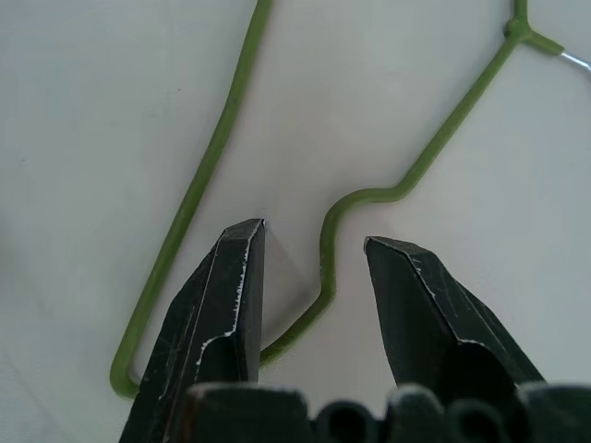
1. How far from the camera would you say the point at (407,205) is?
4.8 inches
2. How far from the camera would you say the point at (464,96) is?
5.2 inches
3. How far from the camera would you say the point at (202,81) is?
4.4 inches
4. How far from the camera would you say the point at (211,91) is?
4.4 inches
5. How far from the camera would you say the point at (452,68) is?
5.2 inches
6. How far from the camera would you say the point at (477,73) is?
5.3 inches
